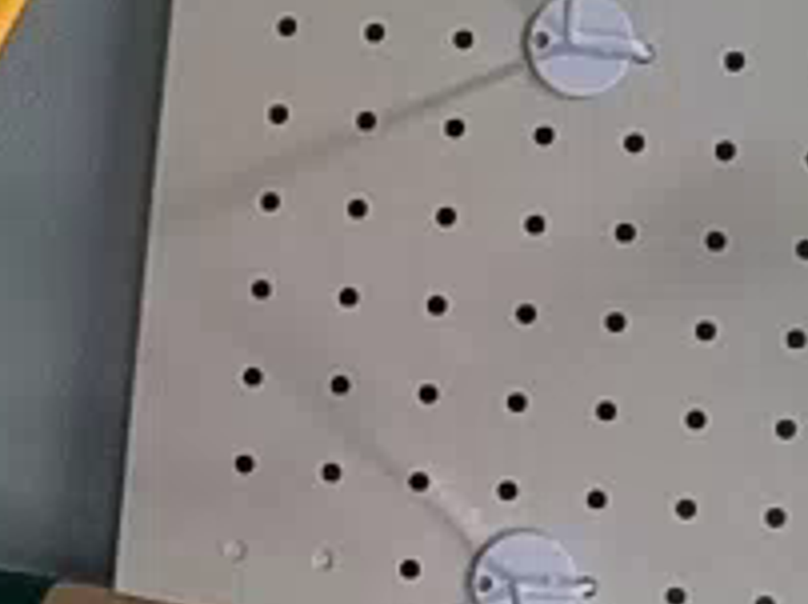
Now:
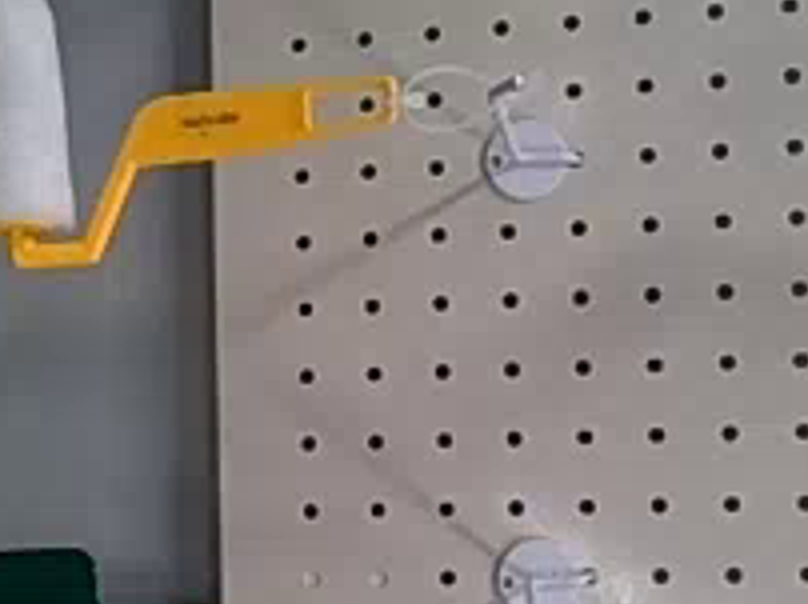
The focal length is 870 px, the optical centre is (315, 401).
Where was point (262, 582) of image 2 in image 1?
[170, 547]
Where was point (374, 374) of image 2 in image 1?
[347, 296]
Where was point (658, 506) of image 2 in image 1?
[684, 509]
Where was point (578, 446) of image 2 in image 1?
[595, 421]
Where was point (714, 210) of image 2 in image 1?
[807, 142]
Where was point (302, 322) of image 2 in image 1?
[263, 217]
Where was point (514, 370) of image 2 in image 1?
[528, 314]
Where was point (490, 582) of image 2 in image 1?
[462, 580]
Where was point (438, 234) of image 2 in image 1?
[454, 126]
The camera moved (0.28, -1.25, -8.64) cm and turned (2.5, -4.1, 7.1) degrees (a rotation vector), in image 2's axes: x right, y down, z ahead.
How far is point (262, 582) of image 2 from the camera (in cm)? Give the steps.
Match in image 1: (170, 547)
Lens distortion: small
With the camera's turn undone = (170, 547) rotated by (-2.5, 4.1, -7.1) degrees = (254, 598)
Parallax in y = 598 − 582 = 16 px
Pixels from centre = 598 − 401 = 197 px
Depth = (focal length × move down − pixels from centre × move ahead) ÷ parallax = (870 × (-1.25) − 197 × (-8.64)) ÷ 16 = (-1087.5 − (-1702.08)) ÷ 16 = 614.58 ÷ 16 = 38.4 cm
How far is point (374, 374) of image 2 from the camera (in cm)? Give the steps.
Match in image 1: (347, 296)
Lens distortion: small
With the camera's turn undone = (347, 296) rotated by (-2.5, 4.1, -7.1) degrees = (398, 327)
Parallax in y = 327 − 374 = -47 px
Pixels from centre = 327 − 401 = -74 px
Depth = (focal length × move down − pixels from centre × move ahead) ÷ parallax = (870 × (-1.25) − (-74) × (-8.64)) ÷ (-47) = (-1087.5 − 639.36) ÷ (-47) = -1726.86 ÷ (-47) = 36.7 cm
